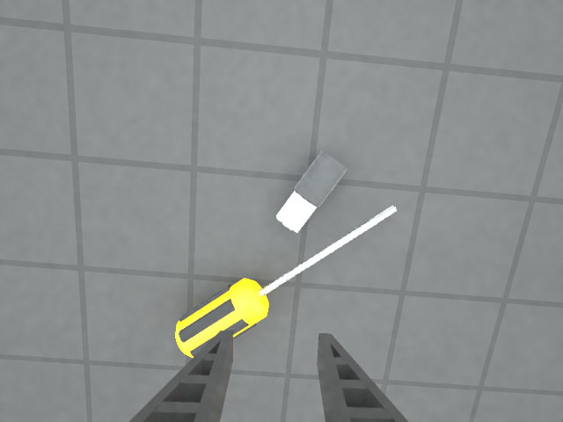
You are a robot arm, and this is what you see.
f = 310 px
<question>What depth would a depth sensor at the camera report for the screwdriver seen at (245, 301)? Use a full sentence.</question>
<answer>Looking through the camera, the screwdriver seen at (245, 301) is about 13.9 cm away.</answer>
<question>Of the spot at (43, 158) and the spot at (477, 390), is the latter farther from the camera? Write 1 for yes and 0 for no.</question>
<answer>1</answer>
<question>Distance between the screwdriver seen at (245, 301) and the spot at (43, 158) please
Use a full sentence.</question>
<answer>Measured in 3D, the distance from the screwdriver seen at (245, 301) to the spot at (43, 158) is 11.3 cm.</answer>
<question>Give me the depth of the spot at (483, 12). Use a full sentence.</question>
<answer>From the viewpoint of this photo, the spot at (483, 12) is 13.3 cm away.</answer>
